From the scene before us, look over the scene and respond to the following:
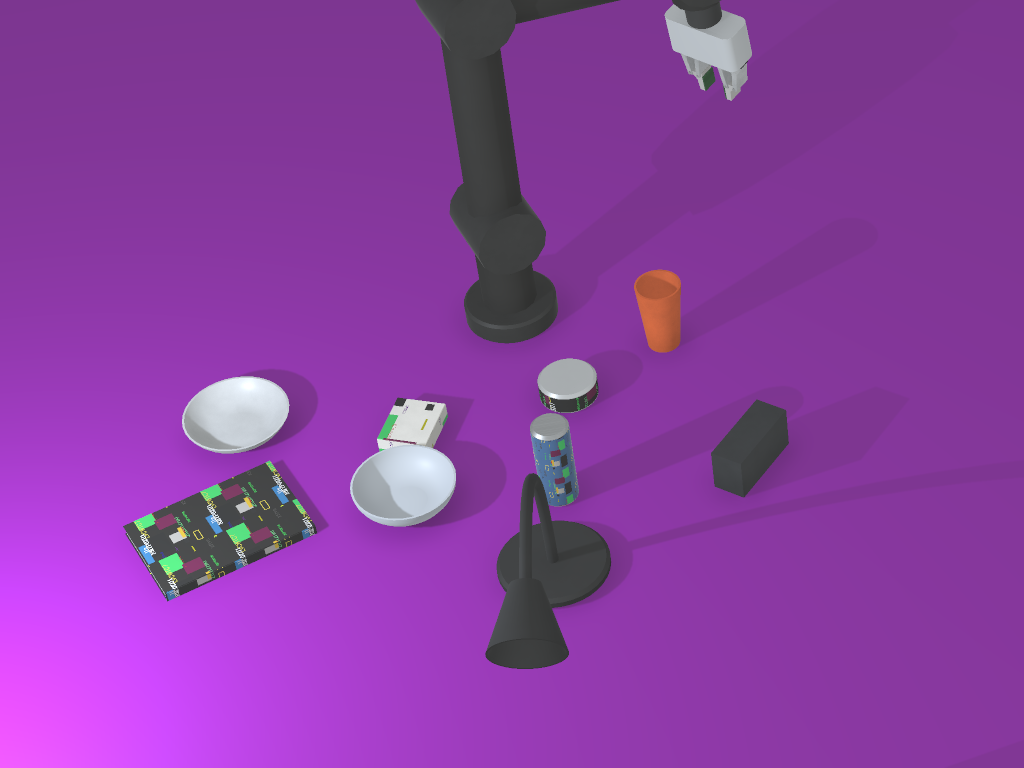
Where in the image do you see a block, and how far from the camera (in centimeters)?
(750, 448), 386.3 centimeters

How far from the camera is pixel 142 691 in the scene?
148.02 inches

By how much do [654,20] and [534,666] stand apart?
1.606 meters

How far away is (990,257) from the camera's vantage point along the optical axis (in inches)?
164.88

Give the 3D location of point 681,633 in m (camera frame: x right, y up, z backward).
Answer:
(0.221, -0.325, -3.716)

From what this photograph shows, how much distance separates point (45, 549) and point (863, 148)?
140.4 centimetres

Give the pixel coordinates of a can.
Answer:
[568,385]

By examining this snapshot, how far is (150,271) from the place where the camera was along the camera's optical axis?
4409 mm

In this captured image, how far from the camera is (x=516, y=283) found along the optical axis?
13.586ft

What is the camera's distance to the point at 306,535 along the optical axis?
3.930 metres

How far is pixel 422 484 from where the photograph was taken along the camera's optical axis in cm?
397.7

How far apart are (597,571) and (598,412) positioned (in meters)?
0.330

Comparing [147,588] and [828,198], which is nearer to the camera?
[147,588]

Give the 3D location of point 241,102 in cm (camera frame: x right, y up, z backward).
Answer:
(-44.7, 46.5, -470.8)

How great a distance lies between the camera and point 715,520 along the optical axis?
3.860m

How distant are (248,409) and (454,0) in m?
0.717

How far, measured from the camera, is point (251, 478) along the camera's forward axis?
157.98 inches

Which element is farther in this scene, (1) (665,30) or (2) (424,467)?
(1) (665,30)

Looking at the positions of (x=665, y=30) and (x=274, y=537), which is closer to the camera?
(x=274, y=537)
